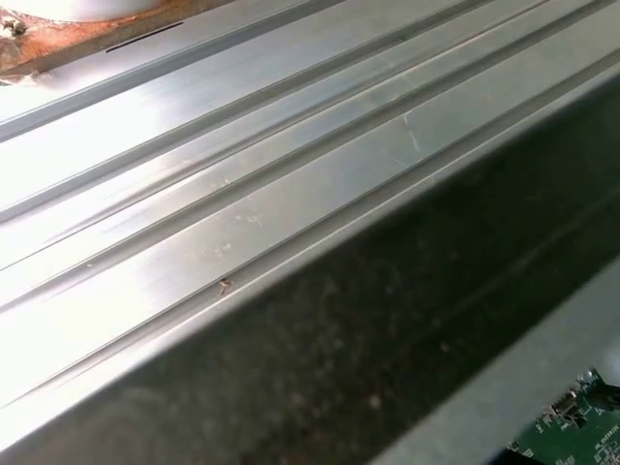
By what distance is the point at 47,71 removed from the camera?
7.58 inches

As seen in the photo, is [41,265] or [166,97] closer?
[41,265]

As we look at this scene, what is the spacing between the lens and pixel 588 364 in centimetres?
19.6

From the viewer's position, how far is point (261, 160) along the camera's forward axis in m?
0.202

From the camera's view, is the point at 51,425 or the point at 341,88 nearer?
the point at 51,425

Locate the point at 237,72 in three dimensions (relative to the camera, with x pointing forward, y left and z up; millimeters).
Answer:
(212, 40, 92)

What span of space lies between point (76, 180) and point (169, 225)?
0.051m

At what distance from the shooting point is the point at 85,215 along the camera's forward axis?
18.2 centimetres

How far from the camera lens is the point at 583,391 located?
193mm

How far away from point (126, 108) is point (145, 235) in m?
0.070

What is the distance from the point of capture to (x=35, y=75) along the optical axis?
19.0 cm

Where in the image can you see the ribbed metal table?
[242, 194]

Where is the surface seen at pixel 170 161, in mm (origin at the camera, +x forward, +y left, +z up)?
(196, 71, 39)

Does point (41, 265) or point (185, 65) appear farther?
point (185, 65)

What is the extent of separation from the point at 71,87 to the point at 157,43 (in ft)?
0.165

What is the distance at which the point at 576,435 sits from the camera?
0.615 feet

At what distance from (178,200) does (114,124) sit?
0.172ft

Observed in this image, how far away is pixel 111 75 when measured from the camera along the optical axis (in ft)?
0.652
